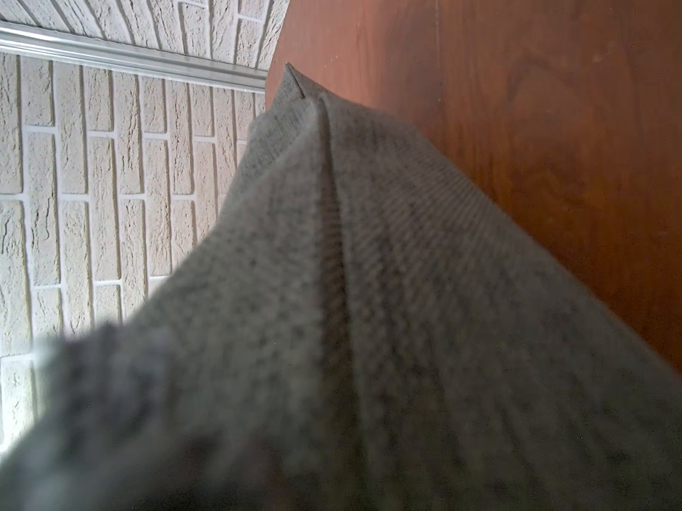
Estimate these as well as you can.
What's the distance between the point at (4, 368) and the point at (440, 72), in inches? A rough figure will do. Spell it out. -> thirty inches
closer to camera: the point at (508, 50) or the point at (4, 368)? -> the point at (508, 50)
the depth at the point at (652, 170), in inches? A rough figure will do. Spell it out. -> three inches
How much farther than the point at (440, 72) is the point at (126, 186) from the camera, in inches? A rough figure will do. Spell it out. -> sixteen inches
